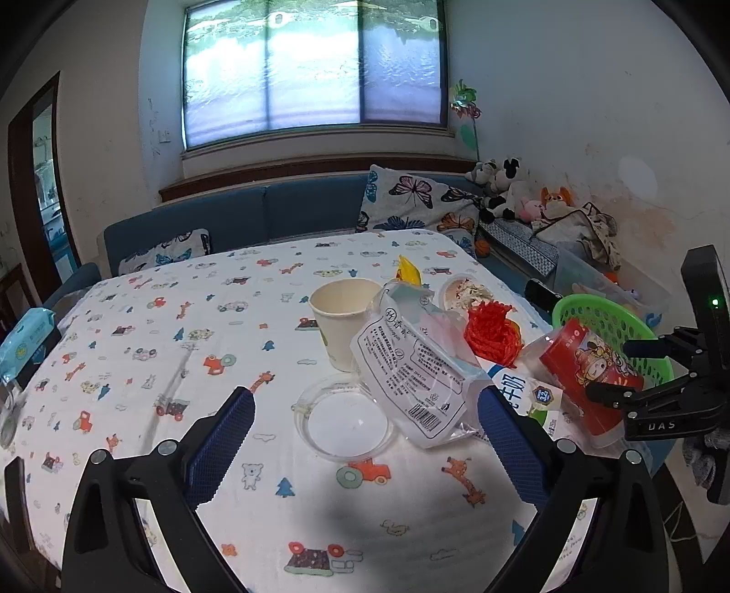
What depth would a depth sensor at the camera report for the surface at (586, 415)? 18.3 centimeters
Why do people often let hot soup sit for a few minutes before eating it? They let it cool so that it doesn't burn their mouth.
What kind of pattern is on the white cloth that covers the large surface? Small cartoon animals, vehicles and trees
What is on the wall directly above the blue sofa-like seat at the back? A wide window
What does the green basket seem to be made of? It seems to be made of plastic.
